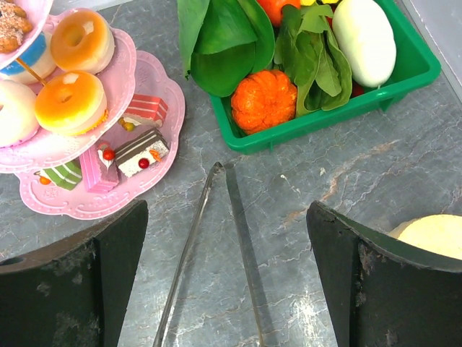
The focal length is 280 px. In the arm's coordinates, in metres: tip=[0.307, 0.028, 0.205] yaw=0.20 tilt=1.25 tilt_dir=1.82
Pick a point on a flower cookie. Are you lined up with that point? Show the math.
Flower cookie: at (15, 24)
Going straight down, the gripper lands at: (253, 248)
Gap right in the picture ≈ -0.147 m
Gap up in the picture ≈ 0.134 m
Picture right, in the arm's axes = (cos(yaw), sin(yaw)) = (cos(0.20), sin(0.20)) = (0.980, 0.199)
Picture up, in the arm's axes = (-sin(yaw), cos(yaw)) = (-0.199, 0.980)
Move = gap right · picture right + gap up · picture up = -0.147 · (0.980, 0.199) + 0.134 · (-0.199, 0.980) = (-0.171, 0.102) m
New position = tip + move = (0.307, 0.028) + (-0.171, 0.102) = (0.136, 0.130) m
Distance to move = √((-0.171)² + 0.102²) = 0.199 m
Lined up (within 0.02 m)? 0.199 ≥ 0.02, so no
